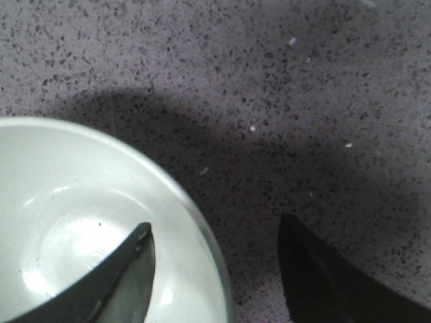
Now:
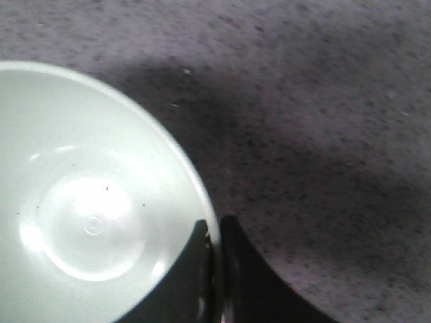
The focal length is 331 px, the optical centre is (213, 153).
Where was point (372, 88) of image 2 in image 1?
[266, 35]
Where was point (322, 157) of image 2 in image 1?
[221, 122]
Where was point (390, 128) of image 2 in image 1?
[291, 79]
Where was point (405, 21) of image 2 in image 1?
out of view
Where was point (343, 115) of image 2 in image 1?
[238, 70]
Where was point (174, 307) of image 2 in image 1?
on the gripper
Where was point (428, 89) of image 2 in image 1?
[329, 28]
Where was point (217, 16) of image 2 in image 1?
out of view
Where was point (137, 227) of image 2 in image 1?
out of view
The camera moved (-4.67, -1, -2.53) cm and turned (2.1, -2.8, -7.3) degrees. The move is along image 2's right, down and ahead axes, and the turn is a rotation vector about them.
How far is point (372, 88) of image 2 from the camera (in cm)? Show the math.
Match in image 1: (266, 35)
Lens distortion: small
Without the rotation = (266, 35) rotated by (-2.1, 2.8, 7.3) degrees = (296, 56)
Shift in x = 296 - 372 = -76 px
Pixels from centre = 296 - 213 = 83 px
Depth = (focal length * move right - pixels from centre * move ahead) / shift = (331 * (-4.67) - 83 * (-2.53)) / (-76) = (-1545.77 - (-209.99)) / (-76) = -1335.78 / (-76) = 17.6 cm
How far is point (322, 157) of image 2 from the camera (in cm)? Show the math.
Match in image 1: (221, 122)
Lens distortion: small
Without the rotation = (221, 122) rotated by (-2.1, 2.8, 7.3) degrees = (240, 136)
Shift in x = 240 - 322 = -82 px
Pixels from centre = 240 - 213 = 27 px
Depth = (focal length * move right - pixels from centre * move ahead) / shift = (331 * (-4.67) - 27 * (-2.53)) / (-82) = (-1545.77 - (-68.31)) / (-82) = -1477.46 / (-82) = 18.0 cm
